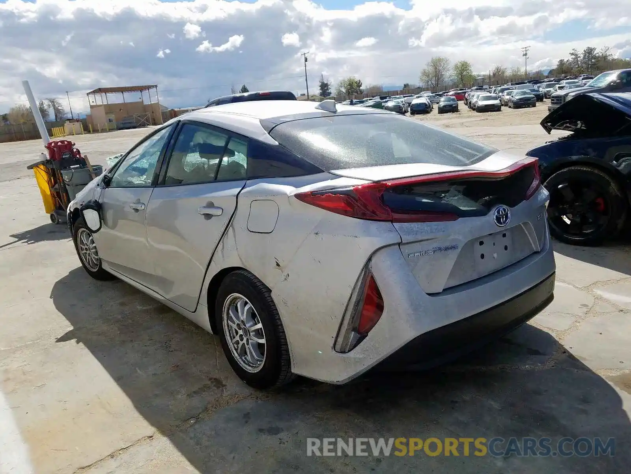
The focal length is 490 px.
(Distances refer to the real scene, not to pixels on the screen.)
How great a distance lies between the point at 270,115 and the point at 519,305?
1.78 meters

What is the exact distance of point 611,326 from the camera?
3.34 meters

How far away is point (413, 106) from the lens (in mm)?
40750

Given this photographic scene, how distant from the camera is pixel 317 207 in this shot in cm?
225

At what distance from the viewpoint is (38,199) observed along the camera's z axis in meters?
10.2

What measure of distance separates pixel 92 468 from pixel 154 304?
2.04m

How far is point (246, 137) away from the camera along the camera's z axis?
281 centimetres

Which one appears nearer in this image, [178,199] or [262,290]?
[262,290]

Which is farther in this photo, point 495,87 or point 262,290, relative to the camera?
point 495,87

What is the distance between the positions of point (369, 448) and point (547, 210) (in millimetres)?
3793

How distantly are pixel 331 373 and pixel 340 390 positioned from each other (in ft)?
1.73

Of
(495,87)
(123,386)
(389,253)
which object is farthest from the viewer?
(495,87)

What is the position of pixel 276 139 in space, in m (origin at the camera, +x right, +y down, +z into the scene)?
(-0.21, -0.53, 2.67)

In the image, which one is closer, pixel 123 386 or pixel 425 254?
pixel 425 254

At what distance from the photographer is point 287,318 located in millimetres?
2422

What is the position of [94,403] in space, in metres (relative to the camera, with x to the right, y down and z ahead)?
(-1.29, 0.97, 2.85)

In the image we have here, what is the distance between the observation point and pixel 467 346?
7.66 feet

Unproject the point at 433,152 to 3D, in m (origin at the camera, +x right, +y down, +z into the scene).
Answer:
(0.66, -0.47, 2.71)

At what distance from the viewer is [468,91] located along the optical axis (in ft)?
199

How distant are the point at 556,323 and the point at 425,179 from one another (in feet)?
6.23

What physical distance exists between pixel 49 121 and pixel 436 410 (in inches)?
3044

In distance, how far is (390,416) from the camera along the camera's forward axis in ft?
8.23

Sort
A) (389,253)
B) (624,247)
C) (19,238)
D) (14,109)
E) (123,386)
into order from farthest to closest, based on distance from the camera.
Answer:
(14,109) > (19,238) > (624,247) > (123,386) > (389,253)
